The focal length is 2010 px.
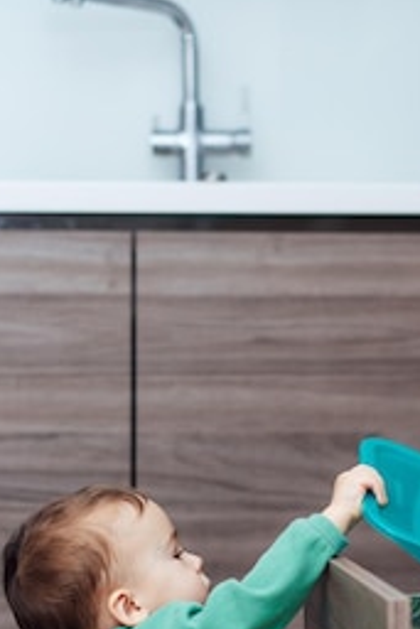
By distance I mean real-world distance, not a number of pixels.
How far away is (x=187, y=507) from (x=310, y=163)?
81 cm

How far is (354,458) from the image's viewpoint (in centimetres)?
271

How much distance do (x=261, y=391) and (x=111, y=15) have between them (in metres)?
0.83

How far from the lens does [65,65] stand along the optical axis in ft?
10.7

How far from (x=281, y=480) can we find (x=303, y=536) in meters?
1.00

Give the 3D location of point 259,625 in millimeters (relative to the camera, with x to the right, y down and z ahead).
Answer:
(42, 266, 1705)

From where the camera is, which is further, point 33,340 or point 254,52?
point 254,52

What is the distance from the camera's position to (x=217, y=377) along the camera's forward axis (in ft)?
8.91

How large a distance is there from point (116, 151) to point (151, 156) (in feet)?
0.18

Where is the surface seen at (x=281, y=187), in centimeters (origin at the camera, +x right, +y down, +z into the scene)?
(10, -17, 271)

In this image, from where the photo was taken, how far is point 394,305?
8.98 feet

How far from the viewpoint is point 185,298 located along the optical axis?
8.92 feet

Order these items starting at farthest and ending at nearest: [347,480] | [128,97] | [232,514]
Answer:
[128,97] > [232,514] > [347,480]

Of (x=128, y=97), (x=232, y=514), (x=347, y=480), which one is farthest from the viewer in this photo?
(x=128, y=97)

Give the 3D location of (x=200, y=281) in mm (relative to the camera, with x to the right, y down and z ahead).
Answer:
(-13, -44, 2720)

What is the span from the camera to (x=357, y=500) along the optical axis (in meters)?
1.74

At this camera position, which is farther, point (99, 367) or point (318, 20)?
point (318, 20)

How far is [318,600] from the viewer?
176 cm

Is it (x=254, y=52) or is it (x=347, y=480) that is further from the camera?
(x=254, y=52)

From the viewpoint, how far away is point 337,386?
2.72 meters

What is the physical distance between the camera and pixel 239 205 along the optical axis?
270cm

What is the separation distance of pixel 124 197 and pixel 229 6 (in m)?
0.69

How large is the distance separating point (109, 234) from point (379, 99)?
2.49 feet
